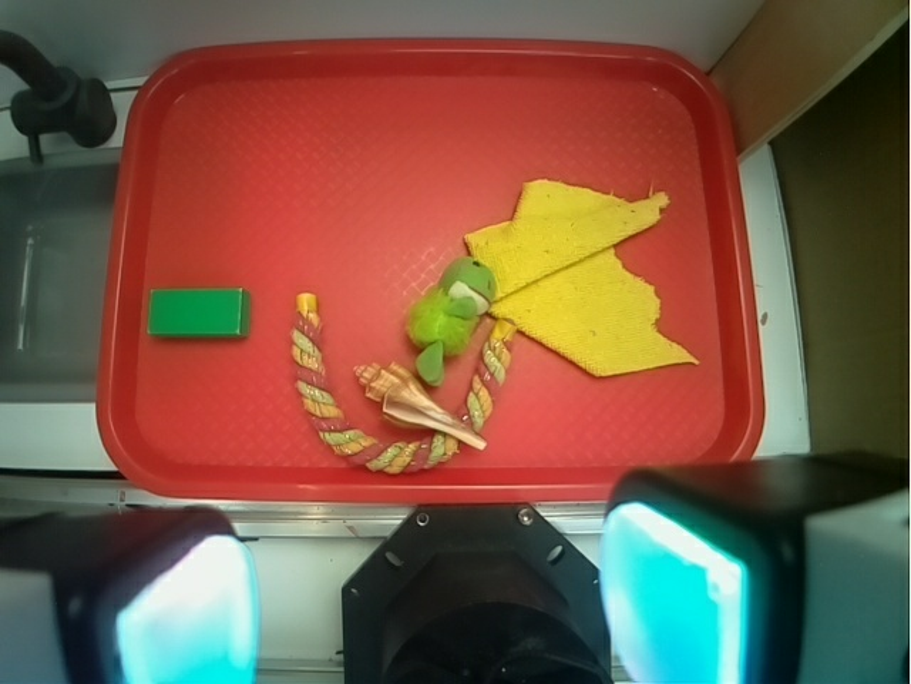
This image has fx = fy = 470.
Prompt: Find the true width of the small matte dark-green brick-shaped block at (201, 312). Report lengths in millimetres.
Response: 31 millimetres

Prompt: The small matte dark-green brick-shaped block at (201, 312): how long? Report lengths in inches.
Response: 2.5 inches

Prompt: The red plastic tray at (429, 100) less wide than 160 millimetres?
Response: nope

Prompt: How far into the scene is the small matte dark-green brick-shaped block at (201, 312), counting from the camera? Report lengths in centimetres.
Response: 28.7 centimetres

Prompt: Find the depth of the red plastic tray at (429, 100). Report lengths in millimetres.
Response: 312 millimetres

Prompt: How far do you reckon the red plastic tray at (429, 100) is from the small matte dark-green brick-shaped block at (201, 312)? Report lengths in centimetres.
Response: 20.4 centimetres

